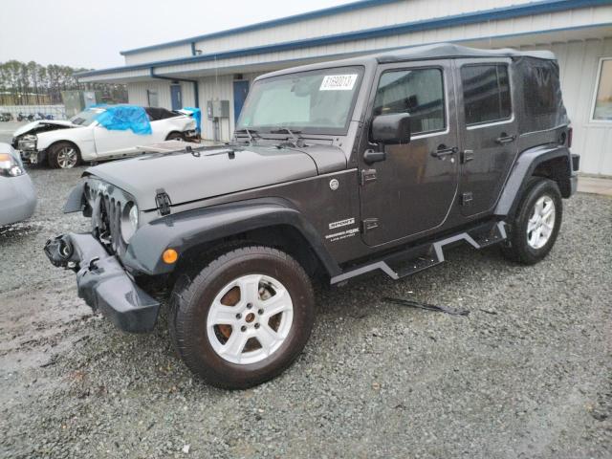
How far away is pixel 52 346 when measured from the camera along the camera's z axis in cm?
304

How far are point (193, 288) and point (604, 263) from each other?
412 centimetres

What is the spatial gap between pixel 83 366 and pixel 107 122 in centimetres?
1006

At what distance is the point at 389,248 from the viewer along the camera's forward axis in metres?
3.18

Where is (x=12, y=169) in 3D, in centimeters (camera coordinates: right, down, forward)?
(-337, -69, 502)

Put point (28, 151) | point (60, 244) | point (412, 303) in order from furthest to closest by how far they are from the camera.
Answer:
point (28, 151)
point (412, 303)
point (60, 244)

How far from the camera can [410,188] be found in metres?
3.13

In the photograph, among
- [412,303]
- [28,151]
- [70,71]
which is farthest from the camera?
[70,71]

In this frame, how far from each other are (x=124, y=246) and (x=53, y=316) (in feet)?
4.88

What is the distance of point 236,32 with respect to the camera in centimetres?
1767

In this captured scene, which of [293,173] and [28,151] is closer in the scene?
[293,173]

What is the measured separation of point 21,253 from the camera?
16.0ft

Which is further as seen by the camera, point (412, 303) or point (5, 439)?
point (412, 303)

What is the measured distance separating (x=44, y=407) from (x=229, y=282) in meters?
1.23

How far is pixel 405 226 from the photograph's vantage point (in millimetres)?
3184

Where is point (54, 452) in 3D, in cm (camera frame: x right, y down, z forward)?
(-120, 106, 208)

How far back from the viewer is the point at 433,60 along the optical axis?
3.28 meters

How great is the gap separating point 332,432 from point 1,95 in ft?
245

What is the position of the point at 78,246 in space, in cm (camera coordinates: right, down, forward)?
(-149, 11, 286)

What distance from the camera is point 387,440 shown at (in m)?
2.14

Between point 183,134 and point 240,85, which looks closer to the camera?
point 183,134

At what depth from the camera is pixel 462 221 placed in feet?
11.9

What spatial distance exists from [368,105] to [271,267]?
127 centimetres
